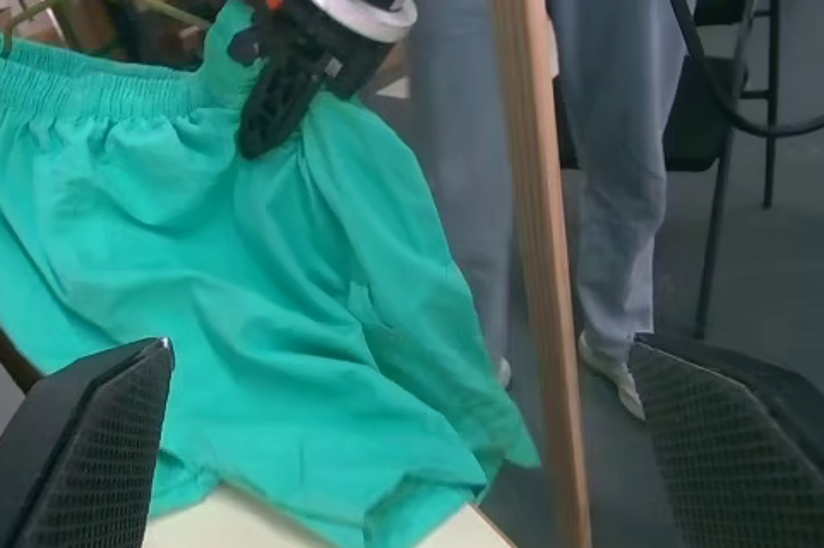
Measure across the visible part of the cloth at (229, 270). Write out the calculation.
Real span ≈ 22.4 cm
Opposite edges: (26, 354), (427, 190)
Span in the image = √((427 − 26)² + (354 − 190)²) = 433 px
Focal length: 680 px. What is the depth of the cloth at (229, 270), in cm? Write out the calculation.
Depth = focal length × real span ÷ span in the image = 680 × 22.4 ÷ 433 = 35.2 cm
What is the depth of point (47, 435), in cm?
7.1
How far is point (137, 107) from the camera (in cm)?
34.7
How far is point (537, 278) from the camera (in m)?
0.728
